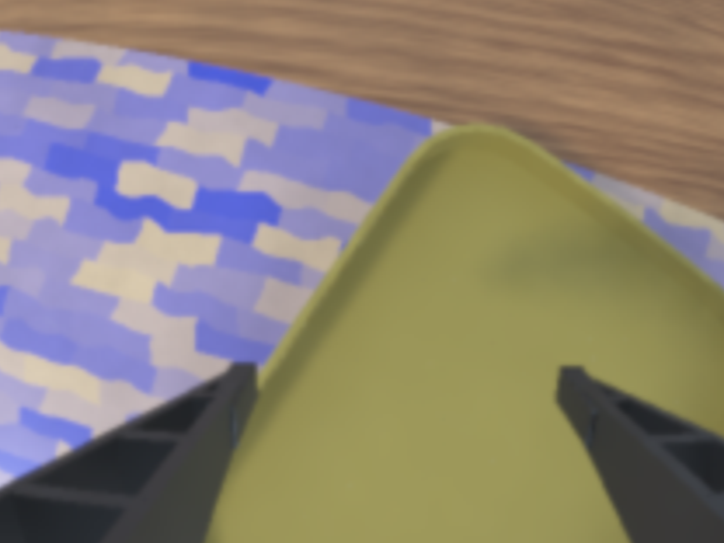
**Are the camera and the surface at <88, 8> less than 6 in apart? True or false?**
false

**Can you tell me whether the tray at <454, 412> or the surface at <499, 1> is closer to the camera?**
the tray at <454, 412>

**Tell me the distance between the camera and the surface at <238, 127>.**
11.1 in

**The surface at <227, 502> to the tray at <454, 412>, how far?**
4.2 in

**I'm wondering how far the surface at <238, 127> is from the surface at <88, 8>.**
4.6 in

